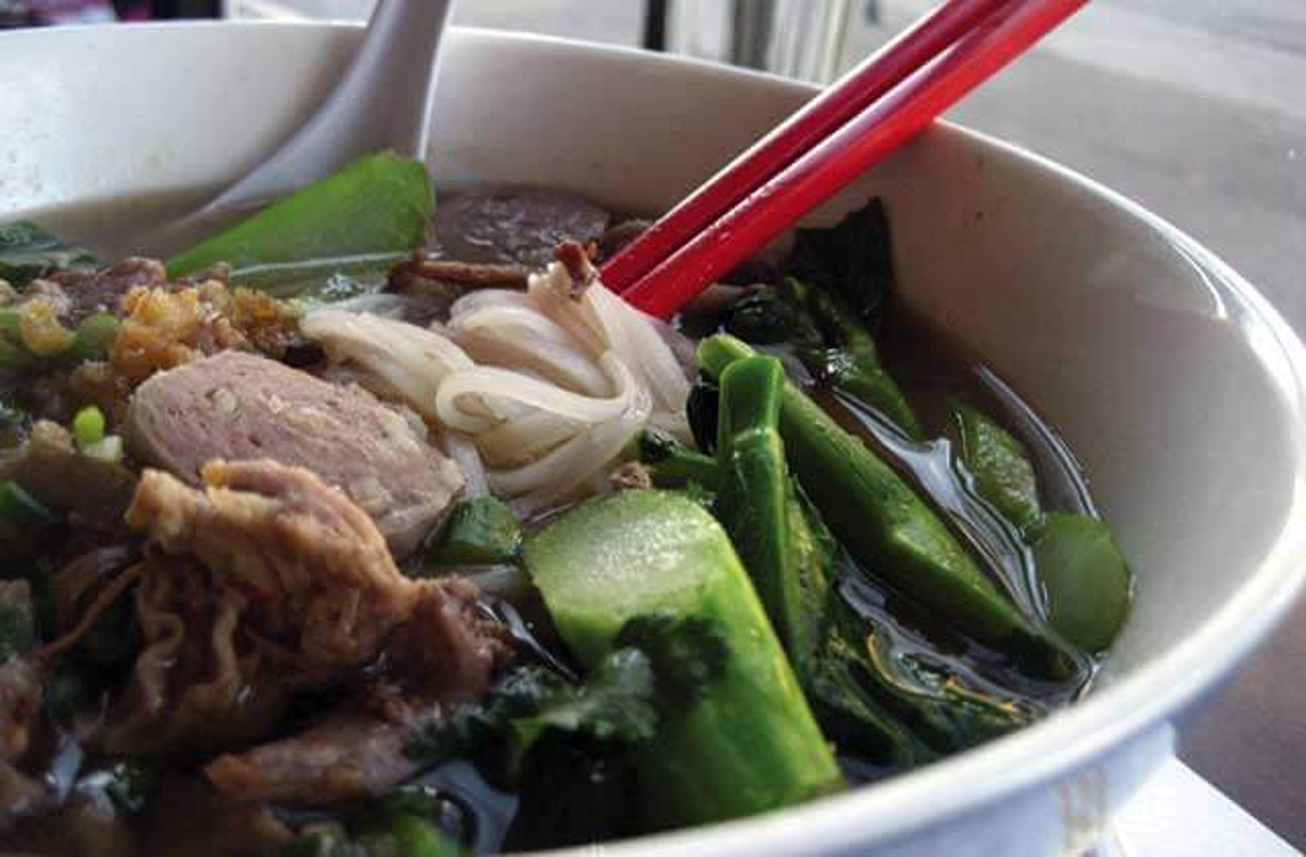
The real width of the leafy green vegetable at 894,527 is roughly 12 millimeters.
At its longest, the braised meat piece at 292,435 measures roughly 48 millimeters.
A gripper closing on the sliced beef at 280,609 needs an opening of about 44 millimeters.
